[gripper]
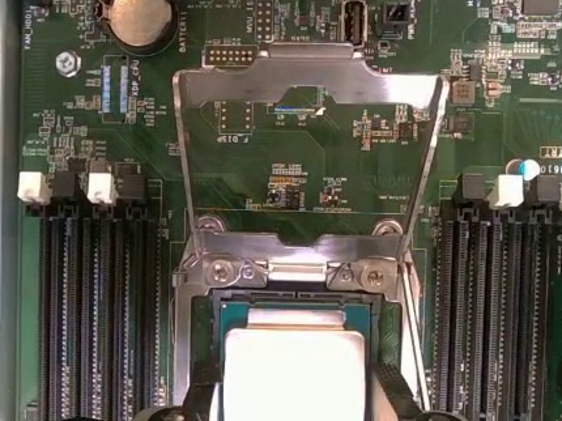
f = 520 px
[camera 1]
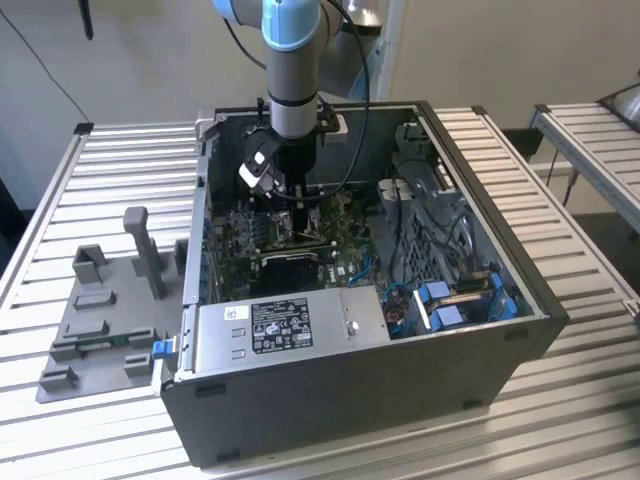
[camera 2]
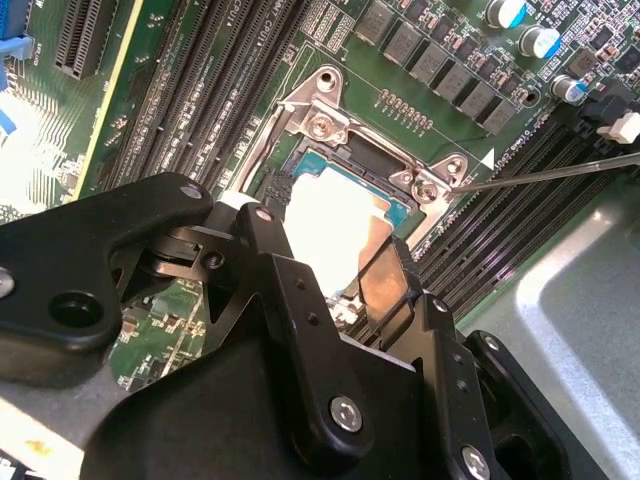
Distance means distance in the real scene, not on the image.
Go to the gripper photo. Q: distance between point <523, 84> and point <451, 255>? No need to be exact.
6 cm
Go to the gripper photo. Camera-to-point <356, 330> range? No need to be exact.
16 cm
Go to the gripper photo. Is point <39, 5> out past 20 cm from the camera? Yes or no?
no
